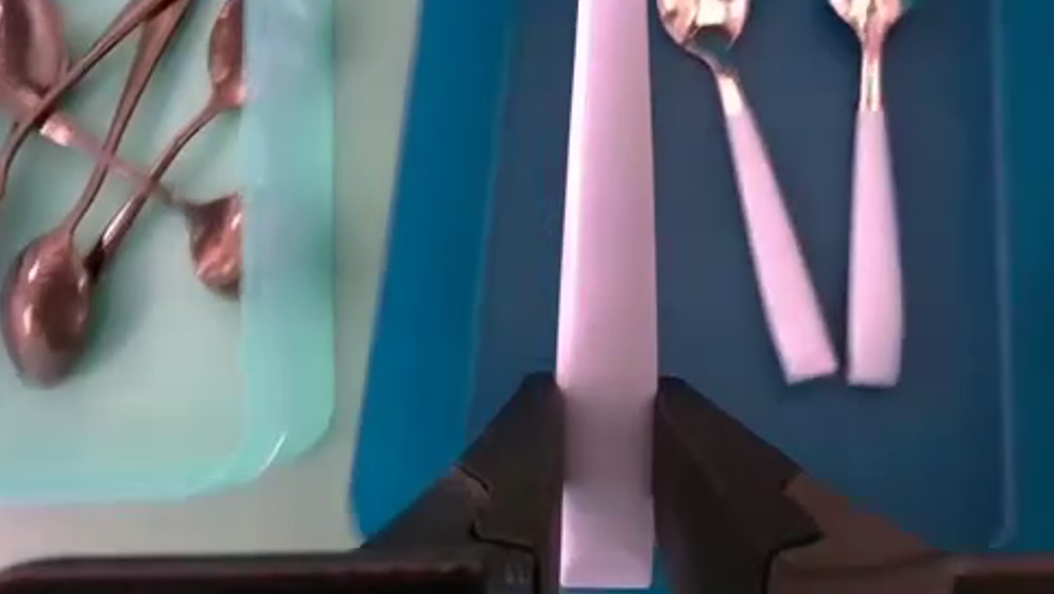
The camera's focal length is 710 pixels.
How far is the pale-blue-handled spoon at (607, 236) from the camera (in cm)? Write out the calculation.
Real size ≈ 1.4 cm
Edge pixels: (564, 236), (655, 236)
Apparent size = 655 − 564 = 91 px
Depth = focal length × real size ÷ apparent size = 710 × 1.4 ÷ 91 = 10.9 cm
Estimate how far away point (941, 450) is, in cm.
20.7
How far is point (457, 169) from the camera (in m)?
0.224
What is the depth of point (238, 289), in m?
0.246
